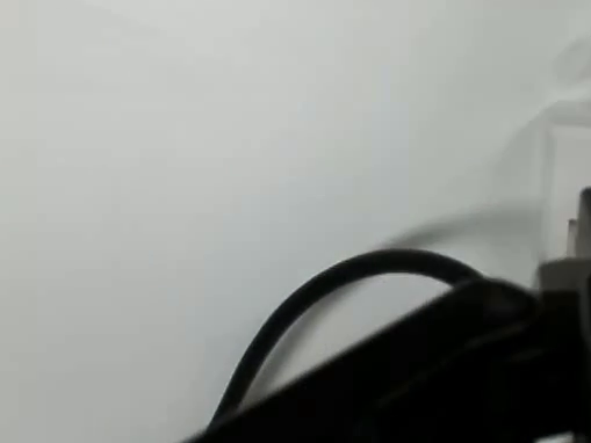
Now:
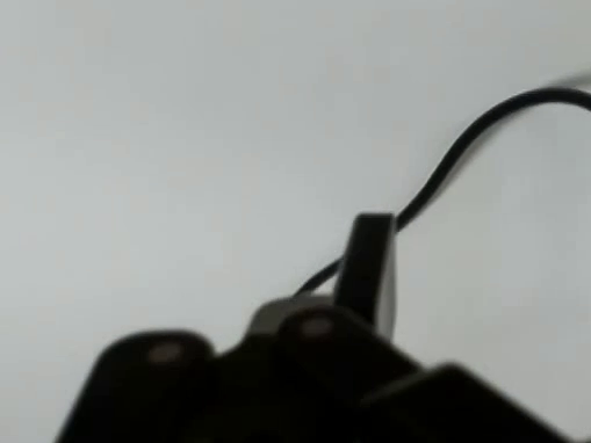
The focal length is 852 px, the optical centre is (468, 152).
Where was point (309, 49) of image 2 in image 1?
[21, 236]
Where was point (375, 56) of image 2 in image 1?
[119, 235]
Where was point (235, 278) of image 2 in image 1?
out of view
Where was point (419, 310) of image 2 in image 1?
out of view
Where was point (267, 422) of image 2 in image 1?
on the gripper
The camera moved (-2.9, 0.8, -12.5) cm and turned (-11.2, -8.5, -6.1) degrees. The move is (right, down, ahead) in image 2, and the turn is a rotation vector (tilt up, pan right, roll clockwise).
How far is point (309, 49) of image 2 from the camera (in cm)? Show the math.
Match in image 1: (21, 236)
Lens distortion: small
With the camera's turn undone = (21, 236) rotated by (11.2, 8.5, 6.1) degrees = (173, 30)
Disparity in x = 173 - 309 = -136 px
Pixels from centre = 173 - 468 = -295 px
Depth = (focal length * move right - pixels from centre * move ahead) / disparity = (852 * (-2.9) - (-295) * (-12.5)) / (-136) = (-2470.8 - 3687.5) / (-136) = -6158.3 / (-136) = 45.3 cm
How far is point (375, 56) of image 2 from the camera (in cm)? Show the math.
Match in image 1: (119, 235)
Lens distortion: small
With the camera's turn undone = (119, 235) rotated by (11.2, 8.5, 6.1) degrees = (260, 38)
Disparity in x = 260 - 375 = -115 px
Pixels from centre = 260 - 468 = -208 px
Depth = (focal length * move right - pixels from centre * move ahead) / disparity = (852 * (-2.9) - (-208) * (-12.5)) / (-115) = (-2470.8 - 2600) / (-115) = -5070.8 / (-115) = 44.1 cm
